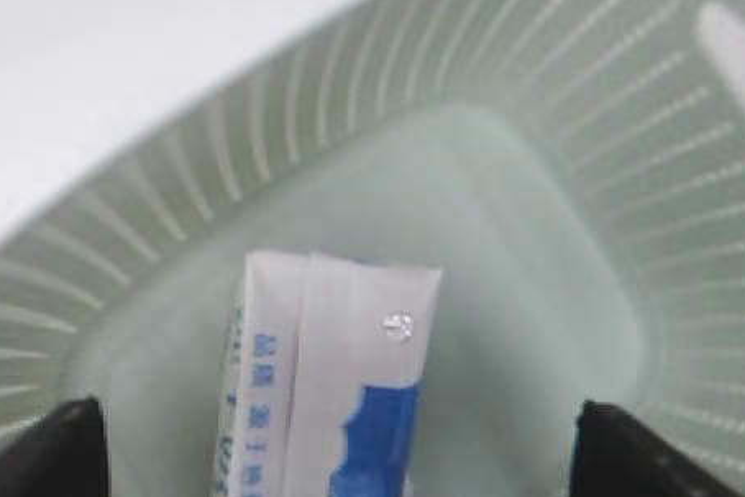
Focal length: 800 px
**Question:** In this wrist-cam shot, is the pale green perforated plastic basket at (617, 141) on the left or the right side of the fingers?
**Answer:** right

**Question:** gripper pushed 0.3 m where it points... still short of the pale green perforated plastic basket at (617, 141)? Reply YES or NO.
**Answer:** NO

**Question:** For the tool to point directly at the pale green perforated plastic basket at (617, 141), does it move up or down in the camera picture?
**Answer:** The gripper should go up.

